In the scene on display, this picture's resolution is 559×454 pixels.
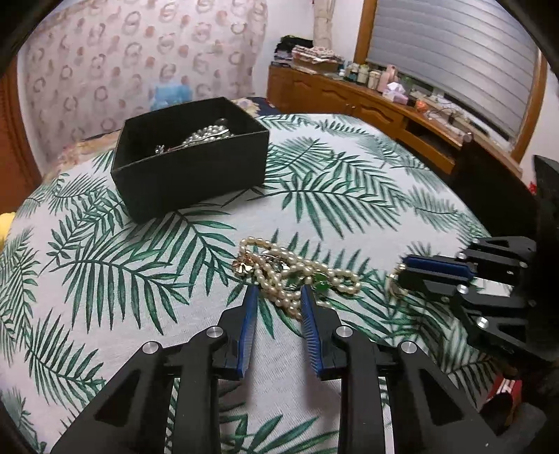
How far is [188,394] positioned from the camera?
0.153 feet

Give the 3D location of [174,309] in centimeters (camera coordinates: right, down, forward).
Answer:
(-6.6, 4.5, 11.9)

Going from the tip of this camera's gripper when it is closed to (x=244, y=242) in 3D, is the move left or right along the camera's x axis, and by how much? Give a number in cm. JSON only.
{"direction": "left", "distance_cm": 2.5}

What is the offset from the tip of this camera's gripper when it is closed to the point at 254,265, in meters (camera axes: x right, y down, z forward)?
(-0.016, -0.016, 0.011)

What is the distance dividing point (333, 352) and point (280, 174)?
182 mm

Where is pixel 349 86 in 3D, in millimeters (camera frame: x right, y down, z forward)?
(474, -1028, 1132)

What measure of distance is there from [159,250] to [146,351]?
9.8cm

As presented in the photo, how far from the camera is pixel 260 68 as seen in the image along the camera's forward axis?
5.429 feet

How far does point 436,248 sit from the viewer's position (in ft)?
0.587

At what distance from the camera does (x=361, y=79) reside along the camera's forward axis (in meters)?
1.276

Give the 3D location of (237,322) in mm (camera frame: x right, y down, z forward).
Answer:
(-18, 37, 87)

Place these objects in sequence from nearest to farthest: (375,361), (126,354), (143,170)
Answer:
(375,361) → (126,354) → (143,170)

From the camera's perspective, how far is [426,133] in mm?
924

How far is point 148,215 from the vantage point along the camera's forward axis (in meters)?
0.155

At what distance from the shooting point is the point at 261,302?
13.0 centimetres

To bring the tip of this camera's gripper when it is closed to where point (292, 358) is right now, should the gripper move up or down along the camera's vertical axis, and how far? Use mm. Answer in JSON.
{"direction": "down", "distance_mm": 35}

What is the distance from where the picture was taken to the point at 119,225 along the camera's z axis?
0.499 ft

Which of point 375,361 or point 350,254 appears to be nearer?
point 375,361

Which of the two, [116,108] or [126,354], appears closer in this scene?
[126,354]

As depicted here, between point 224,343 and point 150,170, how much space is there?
125 mm

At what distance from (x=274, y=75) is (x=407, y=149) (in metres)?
1.498

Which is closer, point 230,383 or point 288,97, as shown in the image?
point 230,383

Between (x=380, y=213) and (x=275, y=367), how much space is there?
170 millimetres

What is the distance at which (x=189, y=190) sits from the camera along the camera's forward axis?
0.529 ft

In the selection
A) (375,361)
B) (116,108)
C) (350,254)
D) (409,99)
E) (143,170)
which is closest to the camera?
(375,361)

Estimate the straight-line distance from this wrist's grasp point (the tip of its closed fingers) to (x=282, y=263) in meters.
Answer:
0.024

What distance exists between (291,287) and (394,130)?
4.138 ft
